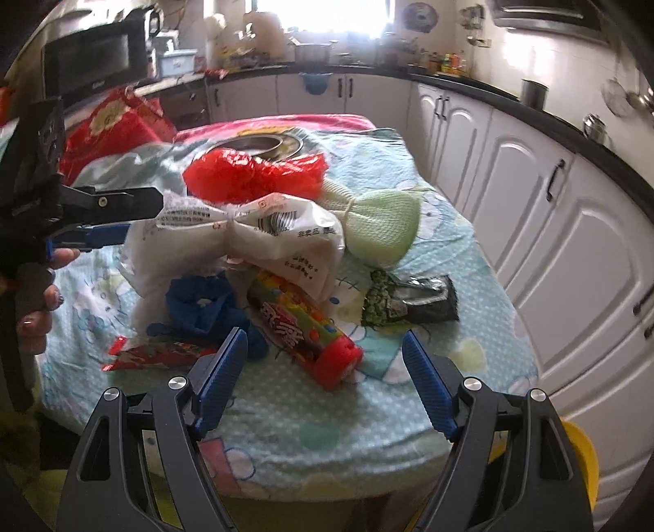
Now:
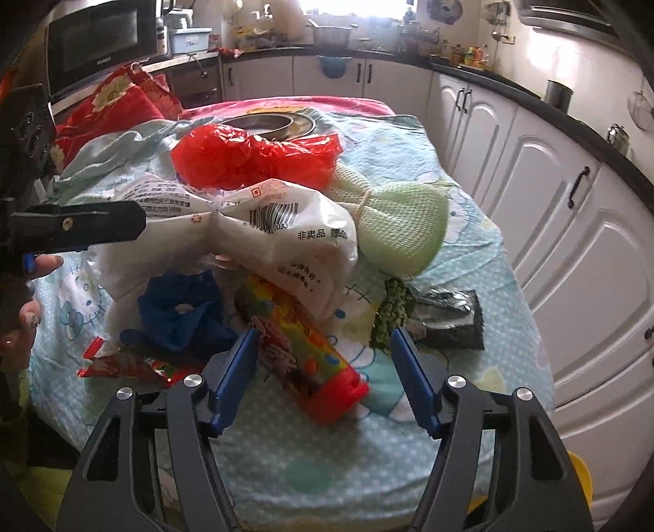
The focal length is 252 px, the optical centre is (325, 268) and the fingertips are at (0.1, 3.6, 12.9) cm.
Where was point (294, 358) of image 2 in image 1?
[300, 331]
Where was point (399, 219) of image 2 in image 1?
[378, 220]
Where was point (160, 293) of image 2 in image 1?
[181, 291]
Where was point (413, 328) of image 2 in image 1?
[396, 306]
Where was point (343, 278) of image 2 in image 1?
[334, 264]
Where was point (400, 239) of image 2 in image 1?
[379, 236]
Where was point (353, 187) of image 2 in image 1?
[339, 197]
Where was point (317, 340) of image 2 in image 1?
[318, 317]
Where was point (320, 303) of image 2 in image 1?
[318, 287]
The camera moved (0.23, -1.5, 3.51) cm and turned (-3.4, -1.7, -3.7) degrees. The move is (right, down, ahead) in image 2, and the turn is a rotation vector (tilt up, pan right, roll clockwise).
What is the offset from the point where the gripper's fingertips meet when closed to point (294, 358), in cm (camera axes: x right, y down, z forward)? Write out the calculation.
In image 1: (300, 331)
Lens distortion: small
With the camera's turn undone = (300, 331) rotated by (3.4, 1.7, 3.7) degrees = (304, 314)
Shift in y = 314 - 358 = -44 px
Pixels from centre = 314 - 268 = 46 px
Depth = (focal length * move down - pixels from centre * move ahead) / shift = (252 * (-1.5) - 46 * 3.51) / (-44) = (-378 - 161.46) / (-44) = -539.46 / (-44) = 12.3 cm
Right of the camera ≈ -1.6 cm
Down from the camera ≈ 4.6 cm
From the fingertips = (right, down, depth) - fingertips = (-1.6, 4.6, 12.3) - (0.1, 3.6, 12.9) = (-1.7, 1.0, -0.6) cm
If I closed now, would that point be between the fingertips? yes
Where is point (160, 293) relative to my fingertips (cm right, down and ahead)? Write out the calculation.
In image 1: (181, 291)
Lens distortion: too large to triangulate
Estimated depth ≈ 13.2 cm
Right of the camera ≈ -10.3 cm
Down from the camera ≈ 1.5 cm
From the fingertips = (right, down, depth) - fingertips = (-10.3, 1.5, 13.2) - (0.1, 3.6, 12.9) = (-10.4, -2.1, 0.3) cm
If I closed now, would that point be between the fingertips? no
